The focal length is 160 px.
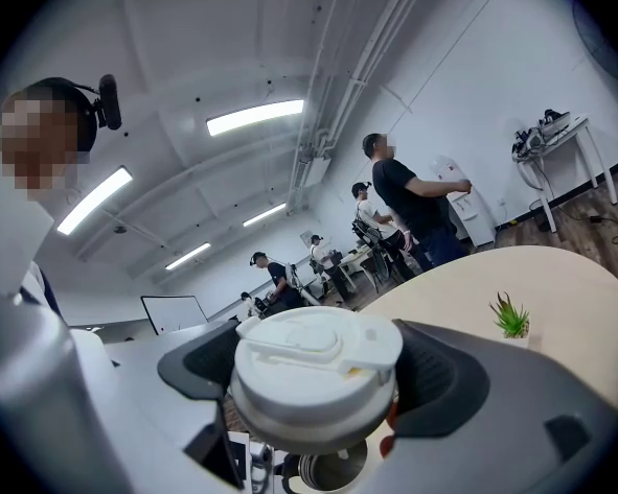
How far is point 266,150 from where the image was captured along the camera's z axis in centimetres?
265.2

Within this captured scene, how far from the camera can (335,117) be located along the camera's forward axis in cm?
212.9

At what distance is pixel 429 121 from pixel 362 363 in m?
2.728

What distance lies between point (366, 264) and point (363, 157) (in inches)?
80.39

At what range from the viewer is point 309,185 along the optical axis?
3.796 m

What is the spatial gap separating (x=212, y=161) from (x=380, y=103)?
2851 millimetres

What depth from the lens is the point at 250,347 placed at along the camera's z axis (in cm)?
6.9

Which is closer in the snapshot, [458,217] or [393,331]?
[393,331]

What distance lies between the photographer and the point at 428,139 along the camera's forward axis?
160.9 cm

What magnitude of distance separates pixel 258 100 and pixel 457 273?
9.667ft

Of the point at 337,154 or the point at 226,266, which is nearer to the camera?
the point at 337,154

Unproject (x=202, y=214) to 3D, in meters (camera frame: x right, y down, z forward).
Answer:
(-2.436, -0.732, 3.193)

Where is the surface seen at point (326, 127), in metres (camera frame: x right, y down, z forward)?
(0.323, -2.217, 2.517)

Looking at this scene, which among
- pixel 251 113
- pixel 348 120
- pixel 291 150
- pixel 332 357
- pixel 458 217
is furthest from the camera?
pixel 291 150

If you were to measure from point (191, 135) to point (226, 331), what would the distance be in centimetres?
279.5

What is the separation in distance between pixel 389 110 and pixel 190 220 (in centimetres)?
437.6

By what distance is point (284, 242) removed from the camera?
479.0cm

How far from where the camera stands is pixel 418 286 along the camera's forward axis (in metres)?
0.612

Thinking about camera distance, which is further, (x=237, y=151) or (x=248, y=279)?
(x=248, y=279)

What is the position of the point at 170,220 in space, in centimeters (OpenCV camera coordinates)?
(-288.1, -53.4, 268.2)

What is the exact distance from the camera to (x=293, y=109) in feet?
5.129

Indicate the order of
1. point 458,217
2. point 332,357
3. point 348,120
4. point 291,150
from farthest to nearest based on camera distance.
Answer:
point 291,150 → point 348,120 → point 458,217 → point 332,357

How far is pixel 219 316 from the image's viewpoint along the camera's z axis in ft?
12.331
